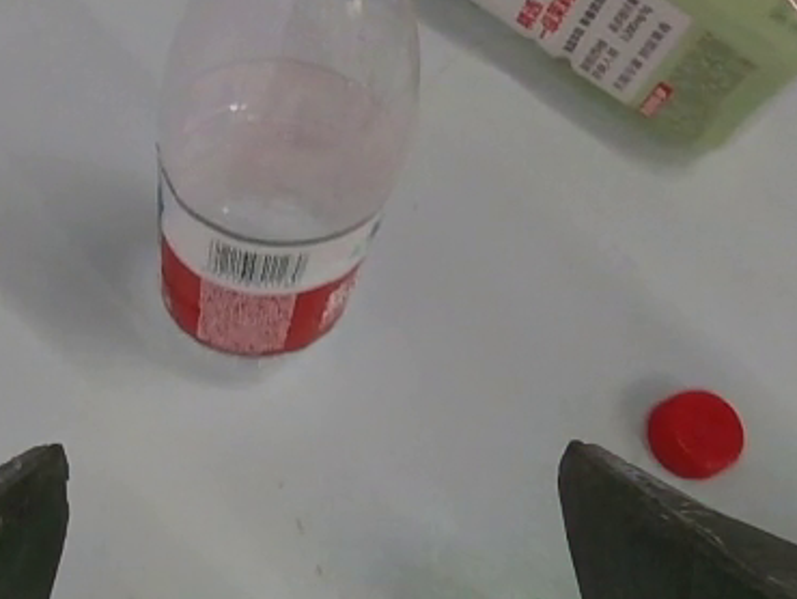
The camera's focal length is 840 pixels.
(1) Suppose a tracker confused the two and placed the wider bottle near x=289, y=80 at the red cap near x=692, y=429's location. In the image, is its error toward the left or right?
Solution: right
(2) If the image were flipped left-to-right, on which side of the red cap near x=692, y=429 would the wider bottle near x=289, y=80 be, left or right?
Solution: right
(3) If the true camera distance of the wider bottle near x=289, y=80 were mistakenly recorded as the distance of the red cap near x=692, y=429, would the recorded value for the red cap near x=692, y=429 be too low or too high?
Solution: too low
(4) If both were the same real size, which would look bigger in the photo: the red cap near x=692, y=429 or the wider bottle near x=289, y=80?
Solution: the wider bottle
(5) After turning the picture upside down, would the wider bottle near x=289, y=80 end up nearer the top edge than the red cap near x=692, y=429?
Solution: no
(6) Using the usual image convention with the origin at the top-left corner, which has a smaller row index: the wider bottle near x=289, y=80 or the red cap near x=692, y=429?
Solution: the wider bottle
